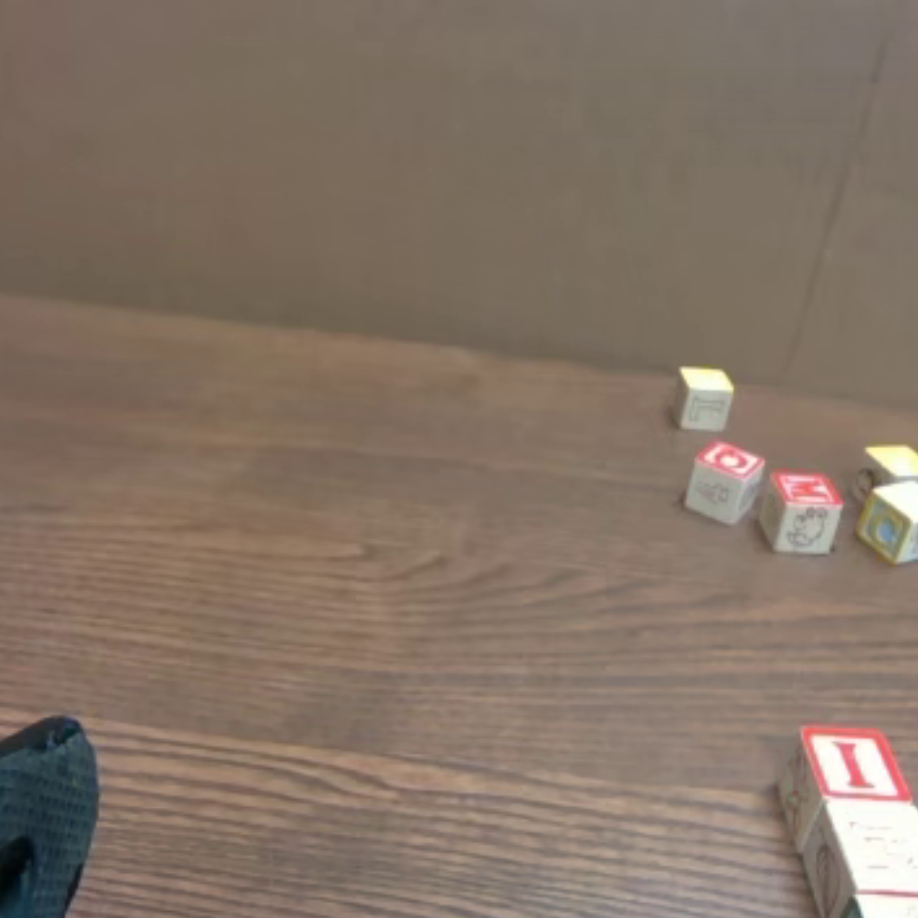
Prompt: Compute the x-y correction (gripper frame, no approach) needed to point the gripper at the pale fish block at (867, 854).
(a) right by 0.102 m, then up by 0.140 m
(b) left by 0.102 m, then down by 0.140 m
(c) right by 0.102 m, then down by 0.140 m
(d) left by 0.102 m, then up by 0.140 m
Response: c

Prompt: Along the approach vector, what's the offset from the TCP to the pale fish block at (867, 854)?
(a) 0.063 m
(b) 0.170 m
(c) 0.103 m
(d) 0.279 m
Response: c

